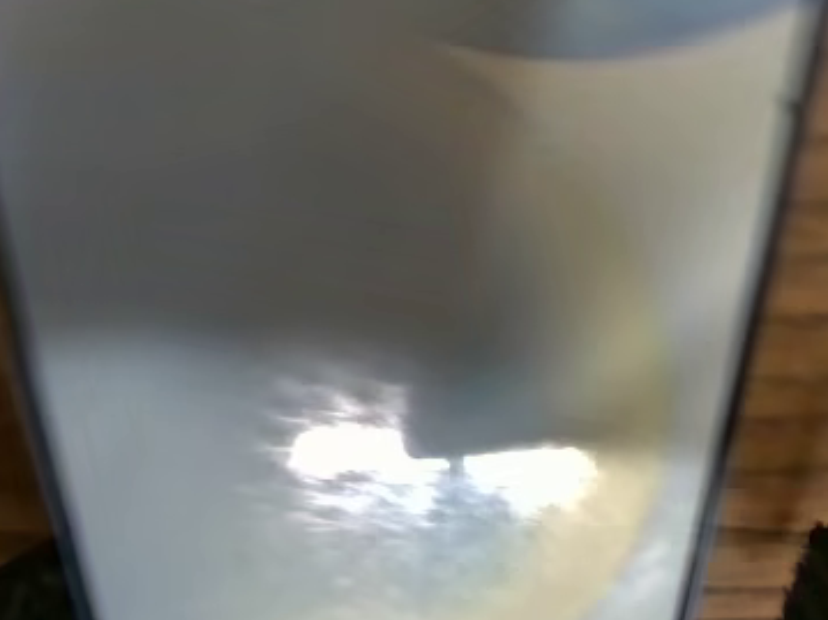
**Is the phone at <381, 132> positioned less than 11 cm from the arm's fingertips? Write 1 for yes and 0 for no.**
1

